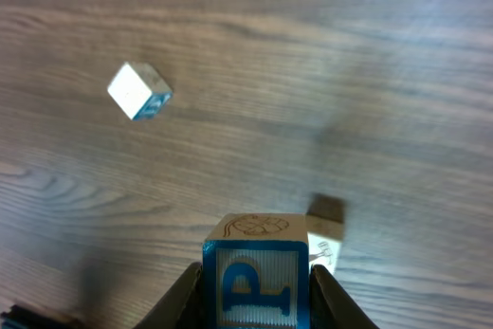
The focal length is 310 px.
**Question:** If the two objects were actually the same size, which would look bigger in the image, the blue-and-white block near x=140, y=91 or the blue-faced block near x=256, y=242?
**Answer:** The blue-faced block

**Question:** Which is nearer to bumping into the top border of the picture: the blue-faced block near x=256, y=242 or the blue-and-white block near x=140, y=91?
**Answer:** The blue-and-white block

**Question:** To pass between the blue-faced block near x=256, y=242 and the blue-and-white block near x=140, y=91 without going around either, which side of the blue-and-white block near x=140, y=91 should the fingers skim past, right or left?
**Answer:** Right

**Question:** Suppose the blue-faced block near x=256, y=242 is pushed on its right side, camera view. Does it slide toward the blue-and-white block near x=140, y=91?
**Answer:** Yes

